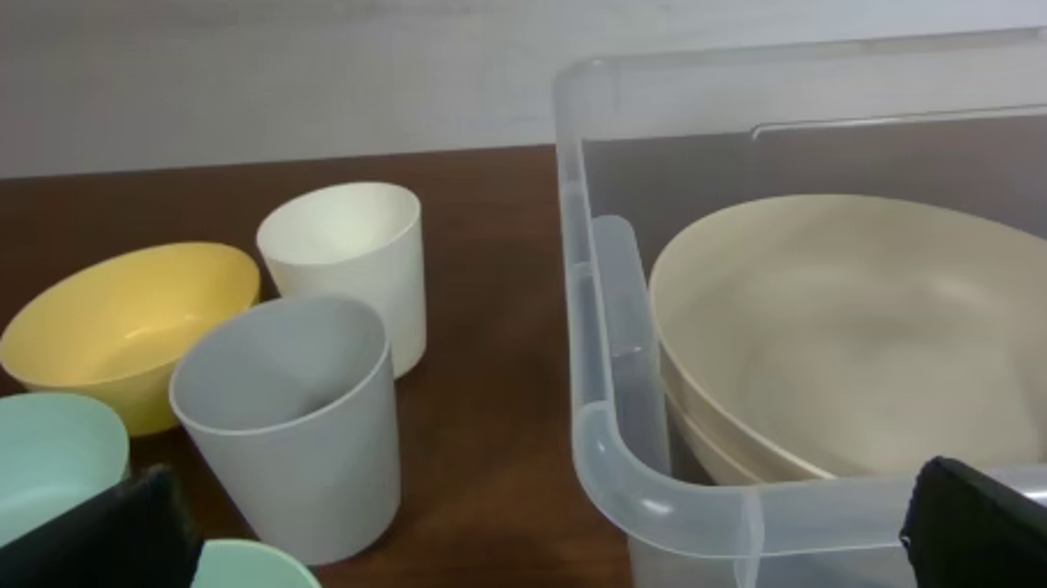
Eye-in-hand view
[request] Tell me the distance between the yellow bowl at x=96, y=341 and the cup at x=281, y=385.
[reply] about 168 mm
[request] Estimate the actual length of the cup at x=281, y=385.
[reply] about 99 mm
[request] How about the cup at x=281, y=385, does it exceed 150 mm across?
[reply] no
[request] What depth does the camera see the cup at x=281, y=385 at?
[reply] about 299 mm
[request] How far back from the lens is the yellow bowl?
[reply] about 397 mm
